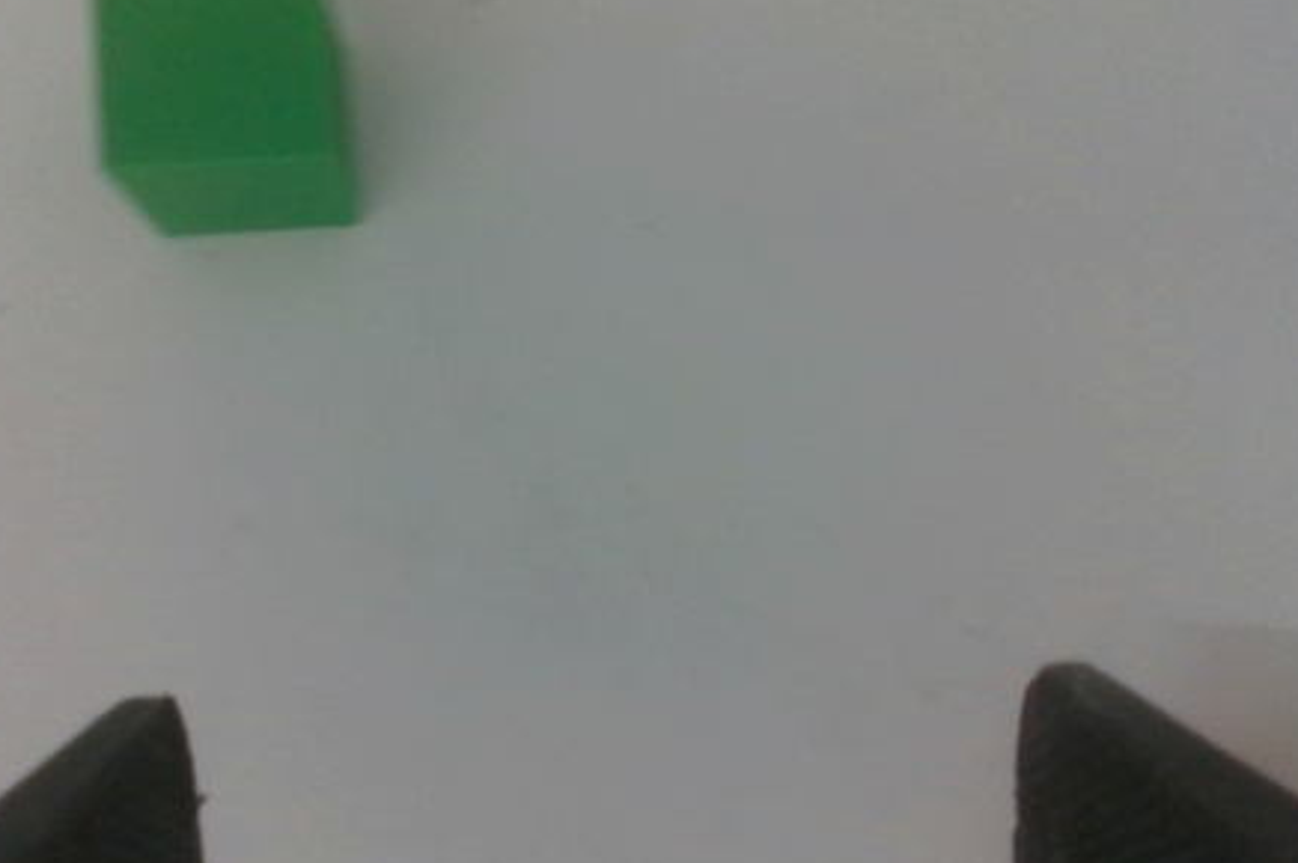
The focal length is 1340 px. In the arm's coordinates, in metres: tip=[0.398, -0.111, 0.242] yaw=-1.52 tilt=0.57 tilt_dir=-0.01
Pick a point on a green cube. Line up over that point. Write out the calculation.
Green cube: pixel (224, 90)
Where the gripper would land: (577, 729)
Offset right in the image: about -0.076 m
Offset up in the image: about 0.146 m
Image right, in the arm's axes = (cos(yaw), sin(yaw)) = (cos(-1.52), sin(-1.52)) = (0.051, -0.999)
Image up, in the arm's axes = (-sin(yaw), cos(yaw)) = (0.999, 0.051)
Move = offset right * image right + offset up * image up = -0.076 * (0.051, -0.999) + 0.146 * (0.999, 0.051) = (0.142, 0.083) m
New position = tip + move = (0.398, -0.111) + (0.142, 0.083) = (0.540, -0.028) m
Length of the move = sqrt(0.142^2 + 0.083^2) = 0.164 m
Lined up already (within 0.02 m)? 0.164 >= 0.02, so no
